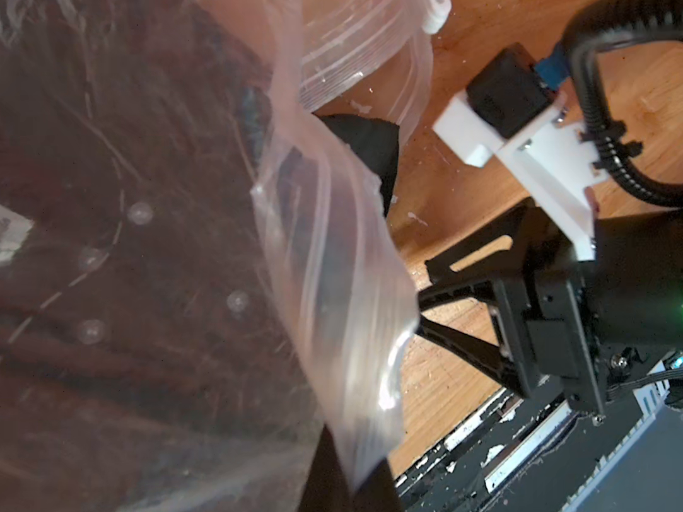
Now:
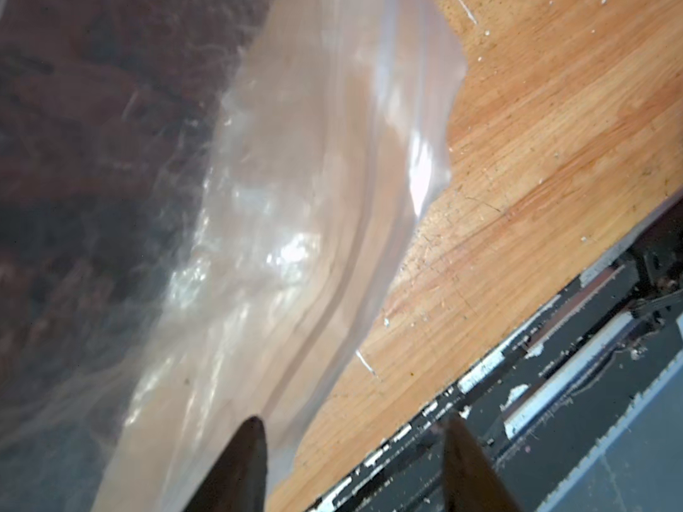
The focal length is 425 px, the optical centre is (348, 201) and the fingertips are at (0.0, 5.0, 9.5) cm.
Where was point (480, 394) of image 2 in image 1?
[463, 452]
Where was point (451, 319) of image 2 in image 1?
[437, 388]
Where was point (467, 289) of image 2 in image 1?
[449, 364]
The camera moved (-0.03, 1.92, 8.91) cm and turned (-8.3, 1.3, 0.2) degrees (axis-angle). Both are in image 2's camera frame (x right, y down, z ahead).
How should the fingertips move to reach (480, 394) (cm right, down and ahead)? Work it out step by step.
In image 1: (463, 452)
Lens distortion: small
Corrected for the turn = (463, 452) rotated by (8.3, -1.3, -0.2) degrees = (446, 374)
Shift in x = 446 - 480 = -34 px
Pixels from centre = 446 - 348 = 98 px
Depth = (focal length · move right - pixels from centre · move ahead) / shift = (425 · (-0.03) - 98 · 8.91) / (-34) = (-12.75 - 873.18) / (-34) = -885.93 / (-34) = 26.1 cm
Right of the camera ≈ 8.2 cm
Down from the camera ≈ 11.1 cm
From the fingertips = (right, down, depth) - fingertips = (8.2, 11.1, 26.1) - (0.0, 5.0, 9.5) = (8.2, 6.1, 16.6) cm
Would the fingertips close on that exact spot? no
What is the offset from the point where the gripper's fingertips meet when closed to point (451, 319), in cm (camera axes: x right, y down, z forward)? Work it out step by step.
In image 1: (437, 388)
Lens distortion: small
Corrected for the turn = (437, 388) rotated by (8.3, -1.3, -0.2) degrees = (423, 318)
Shift in x = 423 - 451 = -28 px
Pixels from centre = 423 - 348 = 75 px
Depth = (focal length · move right - pixels from centre · move ahead) / shift = (425 · (-0.03) - 75 · 8.91) / (-28) = (-12.75 - 668.25) / (-28) = -681 / (-28) = 24.3 cm
Right of the camera ≈ 5.9 cm
Down from the camera ≈ 6.3 cm
From the fingertips = (right, down, depth) - fingertips = (5.9, 6.3, 24.3) - (0.0, 5.0, 9.5) = (5.9, 1.3, 14.8) cm
Would the fingertips close on that exact spot? no
